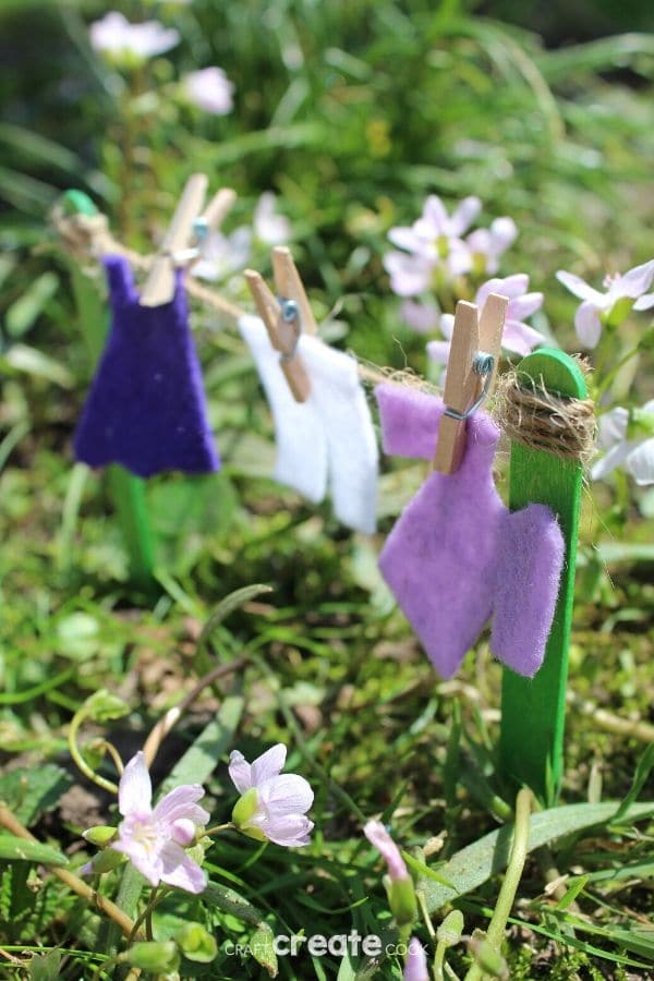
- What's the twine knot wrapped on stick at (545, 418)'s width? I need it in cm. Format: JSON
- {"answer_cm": 1.2}
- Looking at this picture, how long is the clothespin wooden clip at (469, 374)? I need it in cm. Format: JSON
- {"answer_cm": 2.4}
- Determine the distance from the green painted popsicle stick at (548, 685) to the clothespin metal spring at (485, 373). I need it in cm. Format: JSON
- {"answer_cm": 4.8}
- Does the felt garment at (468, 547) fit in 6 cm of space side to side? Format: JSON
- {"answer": true}
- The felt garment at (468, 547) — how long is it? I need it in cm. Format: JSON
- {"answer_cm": 4.3}
